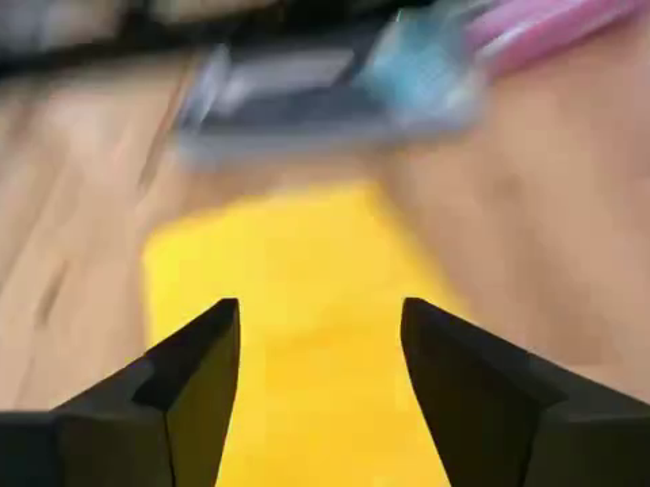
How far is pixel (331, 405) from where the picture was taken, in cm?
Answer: Roughly 18.9 cm
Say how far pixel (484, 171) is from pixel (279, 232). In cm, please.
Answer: Roughly 12.6 cm
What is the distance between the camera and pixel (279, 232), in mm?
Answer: Roughly 253 mm
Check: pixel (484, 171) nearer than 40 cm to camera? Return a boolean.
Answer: True
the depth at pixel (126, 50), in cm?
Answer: Roughly 40.5 cm
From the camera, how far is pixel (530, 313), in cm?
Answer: Roughly 21.0 cm
